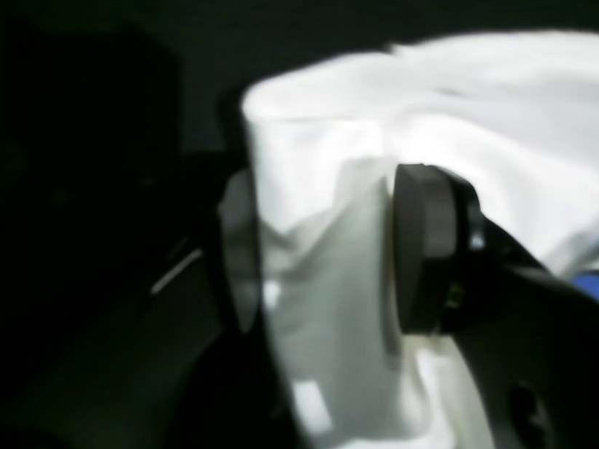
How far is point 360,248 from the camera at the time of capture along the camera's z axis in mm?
105

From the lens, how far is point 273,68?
11.7 centimetres

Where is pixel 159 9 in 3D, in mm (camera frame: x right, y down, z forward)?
(-38, -59, 112)

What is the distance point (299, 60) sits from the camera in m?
0.118

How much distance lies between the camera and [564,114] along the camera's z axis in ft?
0.427

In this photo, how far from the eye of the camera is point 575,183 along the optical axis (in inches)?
5.07

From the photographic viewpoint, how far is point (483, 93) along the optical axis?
4.96 inches

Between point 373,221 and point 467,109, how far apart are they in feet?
0.176

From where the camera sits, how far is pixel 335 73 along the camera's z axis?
11.8 cm

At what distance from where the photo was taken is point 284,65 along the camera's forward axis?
4.61 inches

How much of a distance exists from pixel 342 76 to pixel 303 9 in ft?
0.075

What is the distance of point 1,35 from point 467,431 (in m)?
0.166

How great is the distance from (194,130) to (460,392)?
4.24 inches

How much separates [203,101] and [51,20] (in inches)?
1.64

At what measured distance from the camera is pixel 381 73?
121 millimetres

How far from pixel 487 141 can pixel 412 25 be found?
0.045 meters

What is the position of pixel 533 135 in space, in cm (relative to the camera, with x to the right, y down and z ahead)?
(8.0, -3.0, 12.7)

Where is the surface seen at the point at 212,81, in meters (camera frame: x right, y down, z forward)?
(-0.024, -0.040, 0.114)
